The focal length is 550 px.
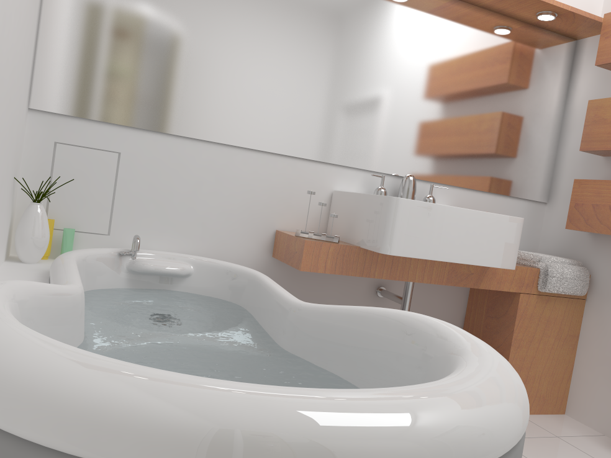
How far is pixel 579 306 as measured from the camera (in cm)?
270

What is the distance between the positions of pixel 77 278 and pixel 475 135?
6.78 feet

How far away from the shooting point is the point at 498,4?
2.65 m

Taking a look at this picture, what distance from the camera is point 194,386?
1.93ft

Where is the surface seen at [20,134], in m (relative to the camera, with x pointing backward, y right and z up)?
(-1.93, -1.00, 0.33)

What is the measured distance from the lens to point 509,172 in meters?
2.89

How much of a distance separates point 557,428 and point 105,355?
213cm

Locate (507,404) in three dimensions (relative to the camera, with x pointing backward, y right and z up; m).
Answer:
(-0.75, 0.27, -0.24)

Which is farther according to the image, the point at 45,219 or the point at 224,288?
the point at 224,288

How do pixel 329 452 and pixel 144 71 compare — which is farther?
pixel 144 71

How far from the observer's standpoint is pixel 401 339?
1.23 metres

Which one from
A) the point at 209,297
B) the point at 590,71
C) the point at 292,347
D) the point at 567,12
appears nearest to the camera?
the point at 292,347

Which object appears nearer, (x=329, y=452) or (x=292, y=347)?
(x=329, y=452)

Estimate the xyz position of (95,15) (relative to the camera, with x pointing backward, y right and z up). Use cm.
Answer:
(-209, -80, 81)

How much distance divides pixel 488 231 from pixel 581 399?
1.11 metres

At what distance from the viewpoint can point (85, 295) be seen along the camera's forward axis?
184 cm

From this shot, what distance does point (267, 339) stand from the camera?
1.65 meters

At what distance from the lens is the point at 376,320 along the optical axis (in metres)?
1.33

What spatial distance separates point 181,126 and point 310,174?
1.98ft

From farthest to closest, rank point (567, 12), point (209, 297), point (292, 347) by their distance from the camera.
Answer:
point (567, 12) > point (209, 297) > point (292, 347)

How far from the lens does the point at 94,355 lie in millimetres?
638

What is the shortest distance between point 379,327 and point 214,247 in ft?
3.95

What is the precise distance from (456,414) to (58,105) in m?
1.93
